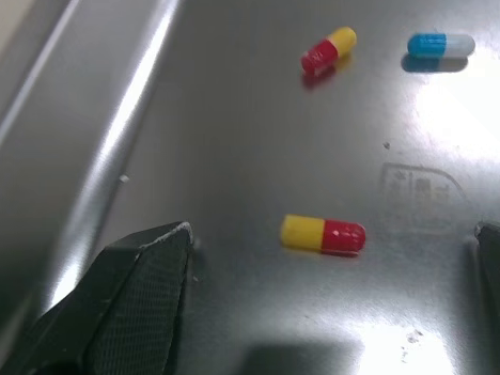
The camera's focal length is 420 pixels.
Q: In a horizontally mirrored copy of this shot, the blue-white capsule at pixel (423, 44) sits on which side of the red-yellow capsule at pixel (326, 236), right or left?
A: left
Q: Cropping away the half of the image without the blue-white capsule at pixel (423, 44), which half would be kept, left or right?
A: right
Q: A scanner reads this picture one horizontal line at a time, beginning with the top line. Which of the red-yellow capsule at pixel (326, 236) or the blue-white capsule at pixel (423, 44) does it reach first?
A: the blue-white capsule
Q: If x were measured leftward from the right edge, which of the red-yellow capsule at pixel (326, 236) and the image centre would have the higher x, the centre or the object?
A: the centre
